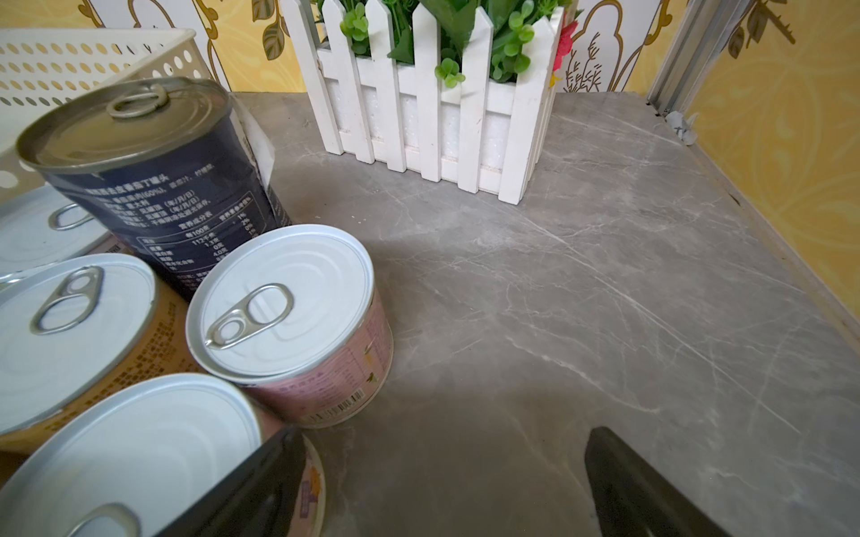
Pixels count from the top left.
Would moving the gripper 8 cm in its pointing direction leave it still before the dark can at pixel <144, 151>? no
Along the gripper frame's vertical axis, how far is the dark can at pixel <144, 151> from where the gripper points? up: 7.5 cm
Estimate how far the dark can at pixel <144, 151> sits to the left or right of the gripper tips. left: 11.0 cm
